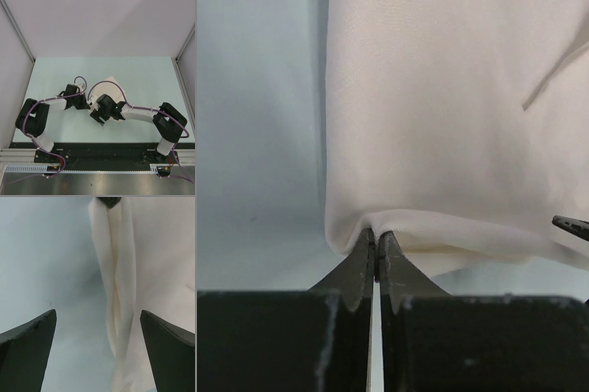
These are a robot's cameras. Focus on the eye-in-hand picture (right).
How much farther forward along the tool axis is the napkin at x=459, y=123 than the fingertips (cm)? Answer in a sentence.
The napkin at x=459, y=123 lies ahead of the gripper tips, along the gripper axis, by 6.1cm.
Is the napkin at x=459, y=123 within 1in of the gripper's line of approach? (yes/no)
no
